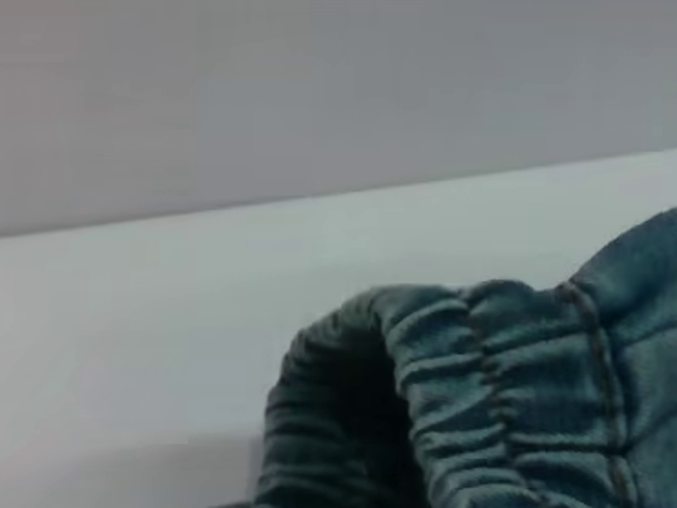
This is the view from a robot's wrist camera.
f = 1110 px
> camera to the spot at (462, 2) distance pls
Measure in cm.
32.5 cm
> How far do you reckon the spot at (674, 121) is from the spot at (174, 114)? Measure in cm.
17.2 cm
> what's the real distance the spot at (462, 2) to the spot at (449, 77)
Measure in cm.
2.6 cm
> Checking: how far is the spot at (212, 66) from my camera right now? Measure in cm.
31.6 cm
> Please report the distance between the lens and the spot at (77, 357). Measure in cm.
30.3 cm
